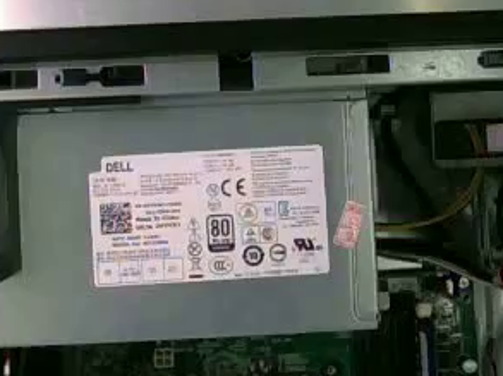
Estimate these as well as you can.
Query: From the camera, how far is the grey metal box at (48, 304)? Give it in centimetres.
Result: approx. 22.1 centimetres
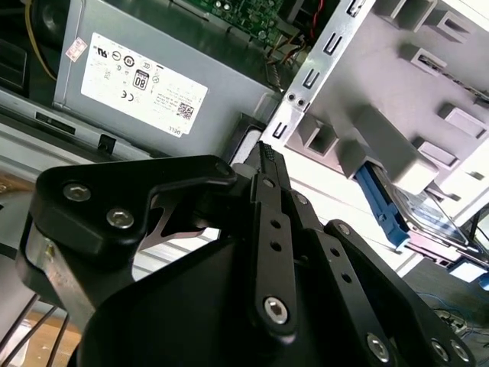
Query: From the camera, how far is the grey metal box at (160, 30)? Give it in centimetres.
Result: approx. 18.3 centimetres
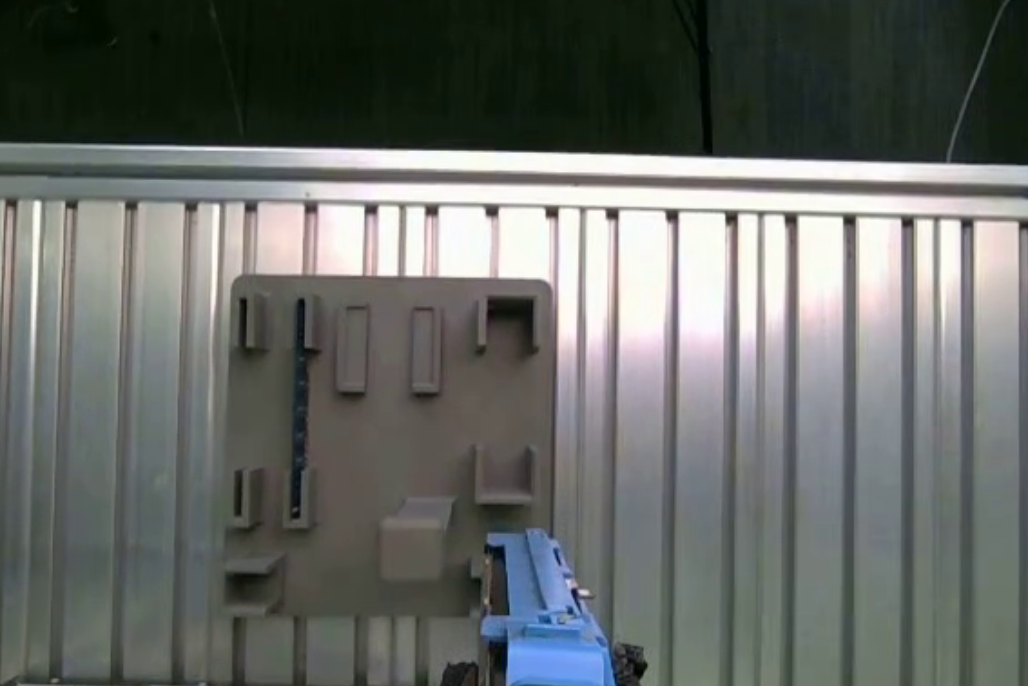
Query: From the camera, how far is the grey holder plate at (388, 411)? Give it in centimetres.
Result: approx. 45.8 centimetres
